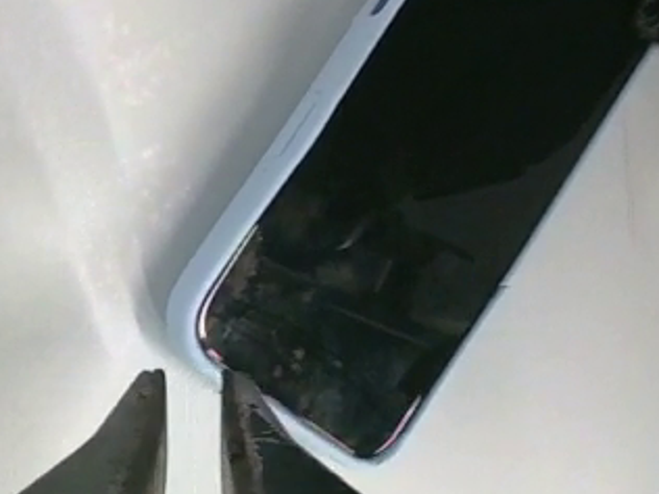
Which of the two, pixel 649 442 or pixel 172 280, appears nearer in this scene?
pixel 172 280

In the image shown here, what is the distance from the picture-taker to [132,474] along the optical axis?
92 millimetres

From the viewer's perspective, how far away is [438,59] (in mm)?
194

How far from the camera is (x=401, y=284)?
0.658ft

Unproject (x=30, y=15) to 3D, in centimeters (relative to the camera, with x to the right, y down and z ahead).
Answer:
(-5.9, -4.6, 15.4)

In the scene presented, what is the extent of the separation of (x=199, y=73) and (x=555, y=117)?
94 millimetres

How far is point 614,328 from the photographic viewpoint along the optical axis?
259 mm

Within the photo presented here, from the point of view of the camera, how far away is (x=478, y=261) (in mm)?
212

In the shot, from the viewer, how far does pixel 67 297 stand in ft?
0.547

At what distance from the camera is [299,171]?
18.0 cm

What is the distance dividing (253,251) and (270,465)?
0.284 feet

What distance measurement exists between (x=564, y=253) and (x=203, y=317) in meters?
0.115

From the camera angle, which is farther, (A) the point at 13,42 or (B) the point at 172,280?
(B) the point at 172,280

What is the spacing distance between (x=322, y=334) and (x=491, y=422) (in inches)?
2.91

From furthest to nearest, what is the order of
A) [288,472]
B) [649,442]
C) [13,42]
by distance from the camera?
[649,442]
[13,42]
[288,472]

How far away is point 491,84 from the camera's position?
0.204m

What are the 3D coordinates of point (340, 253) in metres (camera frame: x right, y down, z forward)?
(0.002, 0.001, 0.189)

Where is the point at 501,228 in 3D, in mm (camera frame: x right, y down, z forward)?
(42, -5, 213)

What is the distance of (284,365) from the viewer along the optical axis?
187mm

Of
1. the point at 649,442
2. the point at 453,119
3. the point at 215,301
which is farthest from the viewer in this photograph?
the point at 649,442

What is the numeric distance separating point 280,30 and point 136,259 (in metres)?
0.060

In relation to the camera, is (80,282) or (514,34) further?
(514,34)

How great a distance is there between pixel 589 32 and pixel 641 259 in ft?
0.252
